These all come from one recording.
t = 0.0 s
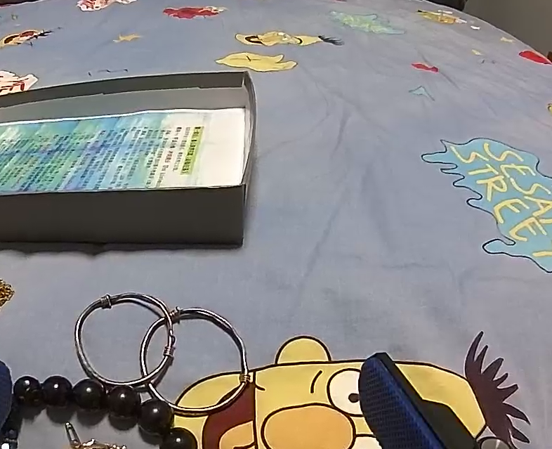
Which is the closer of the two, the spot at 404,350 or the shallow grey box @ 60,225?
The spot at 404,350
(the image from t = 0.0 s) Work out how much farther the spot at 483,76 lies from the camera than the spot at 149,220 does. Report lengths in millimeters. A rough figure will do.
330 mm
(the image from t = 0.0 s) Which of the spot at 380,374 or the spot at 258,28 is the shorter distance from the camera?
The spot at 380,374
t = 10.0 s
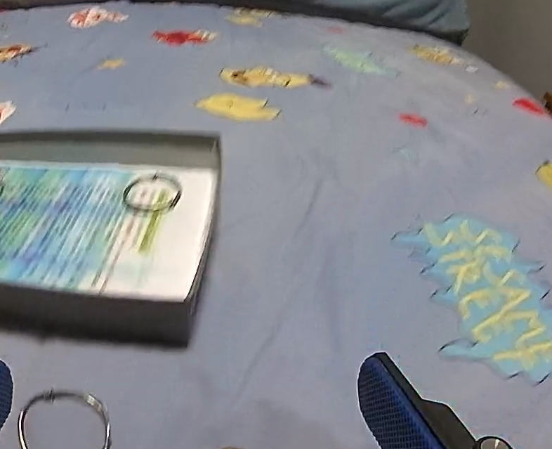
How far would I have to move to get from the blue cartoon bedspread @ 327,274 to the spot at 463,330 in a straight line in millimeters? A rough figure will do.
101 mm
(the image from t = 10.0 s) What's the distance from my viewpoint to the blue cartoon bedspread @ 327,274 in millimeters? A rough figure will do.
283 mm
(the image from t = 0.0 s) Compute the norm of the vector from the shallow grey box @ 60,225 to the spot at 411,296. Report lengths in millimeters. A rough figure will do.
191 mm
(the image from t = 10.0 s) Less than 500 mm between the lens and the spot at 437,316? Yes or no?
Yes
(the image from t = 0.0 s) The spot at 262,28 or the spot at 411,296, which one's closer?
The spot at 411,296
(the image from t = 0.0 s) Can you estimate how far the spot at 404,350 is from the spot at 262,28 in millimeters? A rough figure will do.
618 mm
